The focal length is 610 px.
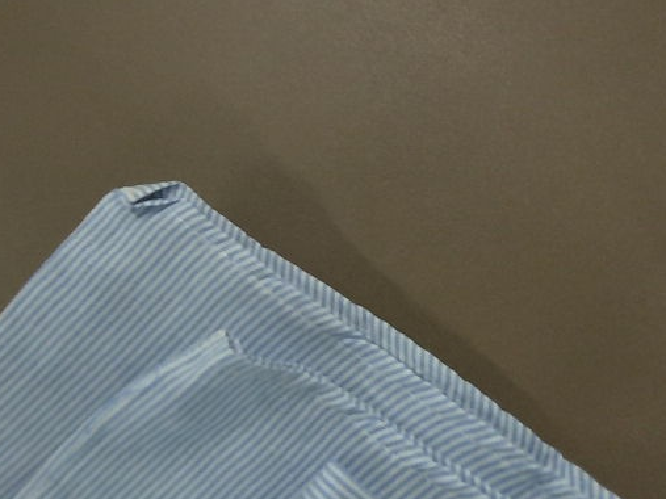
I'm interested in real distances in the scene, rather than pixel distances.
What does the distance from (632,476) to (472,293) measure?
0.203ft

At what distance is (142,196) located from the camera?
0.175m

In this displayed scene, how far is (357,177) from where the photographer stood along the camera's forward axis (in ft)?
0.606

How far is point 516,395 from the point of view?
0.170m

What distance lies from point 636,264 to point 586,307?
0.017 metres

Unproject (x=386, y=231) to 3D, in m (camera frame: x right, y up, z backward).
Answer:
(0.016, 0.005, -0.182)

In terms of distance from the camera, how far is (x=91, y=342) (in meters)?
0.179

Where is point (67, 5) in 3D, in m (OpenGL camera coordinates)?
(-0.095, 0.088, -0.214)

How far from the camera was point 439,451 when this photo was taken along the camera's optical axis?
0.556 ft

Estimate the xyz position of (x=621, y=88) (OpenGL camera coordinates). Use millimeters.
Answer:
(78, 44, -169)

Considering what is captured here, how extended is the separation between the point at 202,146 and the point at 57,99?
61mm

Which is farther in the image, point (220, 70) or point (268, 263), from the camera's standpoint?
point (220, 70)

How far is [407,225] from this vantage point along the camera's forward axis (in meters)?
0.180

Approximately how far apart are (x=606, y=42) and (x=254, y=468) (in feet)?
0.517

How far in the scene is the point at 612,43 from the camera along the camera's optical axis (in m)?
0.170

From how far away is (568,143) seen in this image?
0.171 meters

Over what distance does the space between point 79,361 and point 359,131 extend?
4.34 inches

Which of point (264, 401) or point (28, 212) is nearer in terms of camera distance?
point (264, 401)

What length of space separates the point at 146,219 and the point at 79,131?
5.9cm

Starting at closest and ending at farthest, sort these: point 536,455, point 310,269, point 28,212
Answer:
point 536,455 → point 310,269 → point 28,212

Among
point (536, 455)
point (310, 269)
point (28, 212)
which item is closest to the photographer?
point (536, 455)

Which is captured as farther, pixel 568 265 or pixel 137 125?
pixel 137 125

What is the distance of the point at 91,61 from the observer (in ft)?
0.688
